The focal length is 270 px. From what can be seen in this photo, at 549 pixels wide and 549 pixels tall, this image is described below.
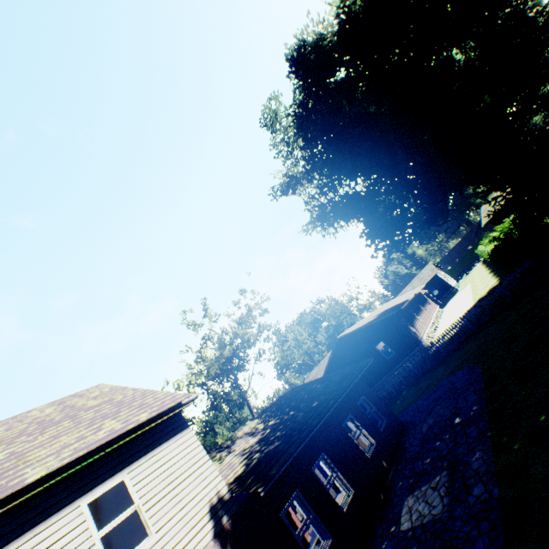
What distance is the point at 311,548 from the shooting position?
11.7 meters

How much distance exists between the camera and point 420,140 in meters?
24.3

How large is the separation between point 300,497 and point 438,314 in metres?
36.5

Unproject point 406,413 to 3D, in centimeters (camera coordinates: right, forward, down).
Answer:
(777, 1620, 823)

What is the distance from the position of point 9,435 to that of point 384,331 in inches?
1020

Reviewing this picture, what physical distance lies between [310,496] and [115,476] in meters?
6.07

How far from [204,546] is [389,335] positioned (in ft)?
75.9

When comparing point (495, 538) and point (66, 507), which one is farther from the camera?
point (66, 507)

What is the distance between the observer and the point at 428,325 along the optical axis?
101ft

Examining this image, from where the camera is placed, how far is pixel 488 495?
6.42 metres

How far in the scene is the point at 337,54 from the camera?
1939cm

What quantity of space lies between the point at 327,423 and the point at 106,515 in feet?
36.6

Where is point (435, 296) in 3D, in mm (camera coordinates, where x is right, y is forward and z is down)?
(28546, 48719, 3882)

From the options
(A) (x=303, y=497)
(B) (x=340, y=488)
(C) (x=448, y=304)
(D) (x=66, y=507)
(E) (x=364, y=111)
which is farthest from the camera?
(C) (x=448, y=304)

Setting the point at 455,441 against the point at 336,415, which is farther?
the point at 336,415

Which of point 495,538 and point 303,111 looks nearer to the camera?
point 495,538

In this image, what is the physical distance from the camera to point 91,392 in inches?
479

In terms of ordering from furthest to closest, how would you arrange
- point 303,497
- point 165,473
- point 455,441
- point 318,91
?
point 318,91, point 455,441, point 303,497, point 165,473

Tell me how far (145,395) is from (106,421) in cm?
181

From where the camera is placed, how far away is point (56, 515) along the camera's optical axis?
591cm

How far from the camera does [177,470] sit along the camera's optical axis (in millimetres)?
7695

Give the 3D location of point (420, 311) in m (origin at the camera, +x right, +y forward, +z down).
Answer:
(18.03, 33.84, 4.60)

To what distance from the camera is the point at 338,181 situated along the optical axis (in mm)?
28578
